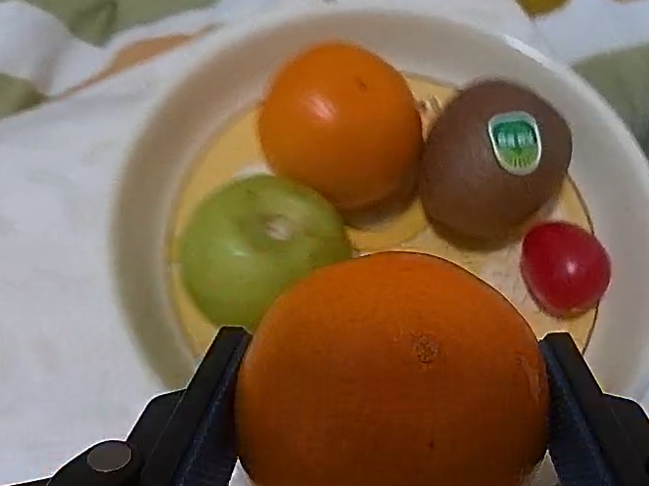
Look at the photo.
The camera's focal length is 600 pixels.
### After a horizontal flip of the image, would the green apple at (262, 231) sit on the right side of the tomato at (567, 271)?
Yes.

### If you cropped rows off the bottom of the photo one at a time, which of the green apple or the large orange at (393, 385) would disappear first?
The large orange.

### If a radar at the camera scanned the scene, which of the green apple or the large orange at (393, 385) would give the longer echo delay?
The green apple.

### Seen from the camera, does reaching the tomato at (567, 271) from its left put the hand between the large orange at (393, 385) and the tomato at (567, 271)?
Yes.

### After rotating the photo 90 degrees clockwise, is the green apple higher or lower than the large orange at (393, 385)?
Higher.

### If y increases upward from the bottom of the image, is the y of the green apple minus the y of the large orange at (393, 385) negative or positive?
Positive.

